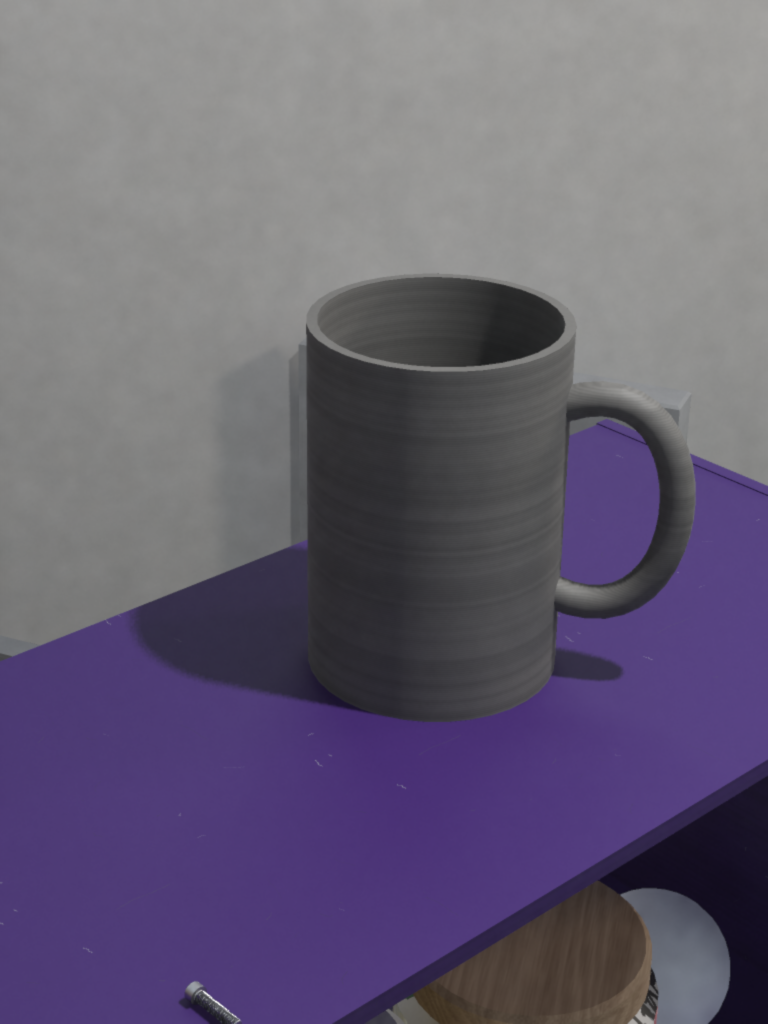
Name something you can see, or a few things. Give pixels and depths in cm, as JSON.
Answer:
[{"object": "bolt", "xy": [209, 1003], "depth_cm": 42.0}]

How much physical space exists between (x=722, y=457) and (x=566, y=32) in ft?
2.359

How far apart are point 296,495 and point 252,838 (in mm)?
2315

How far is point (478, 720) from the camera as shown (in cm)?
53.1

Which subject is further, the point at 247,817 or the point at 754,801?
the point at 754,801

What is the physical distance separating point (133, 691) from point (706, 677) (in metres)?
0.169

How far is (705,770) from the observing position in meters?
0.511

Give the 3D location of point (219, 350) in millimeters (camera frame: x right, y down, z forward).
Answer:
(-235, -231, 2666)

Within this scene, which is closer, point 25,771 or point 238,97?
point 25,771

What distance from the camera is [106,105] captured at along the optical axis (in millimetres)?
2482

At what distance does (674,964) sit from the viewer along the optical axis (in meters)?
0.670

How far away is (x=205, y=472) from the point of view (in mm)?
2749

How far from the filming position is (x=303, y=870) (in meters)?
0.469

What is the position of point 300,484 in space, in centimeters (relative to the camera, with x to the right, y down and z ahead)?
(-12.0, -3.9, 267.6)

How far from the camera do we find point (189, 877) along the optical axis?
466 mm

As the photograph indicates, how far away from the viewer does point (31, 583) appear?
2.784 meters

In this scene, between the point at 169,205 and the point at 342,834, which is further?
the point at 169,205

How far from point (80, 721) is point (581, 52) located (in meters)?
2.173
